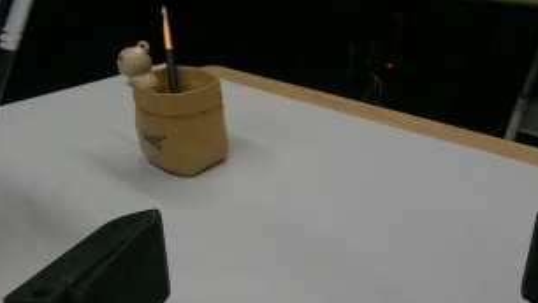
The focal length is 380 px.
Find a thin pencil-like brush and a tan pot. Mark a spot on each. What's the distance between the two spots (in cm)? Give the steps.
Thin pencil-like brush: at (169, 50), depth ~ 34.6 cm
Tan pot: at (180, 122), depth ~ 31.5 cm
Offset across the image ~ 7.6 cm
Depth offset = 34.6 - 31.5 = 3.1 cm
Total distance = sqrt(offset across the image**2 + depth offset**2) = sqrt(7.6**2 + 3.1**2) = 8.2 cm
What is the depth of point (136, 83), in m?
0.316
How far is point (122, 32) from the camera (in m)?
1.040
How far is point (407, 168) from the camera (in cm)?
36.5
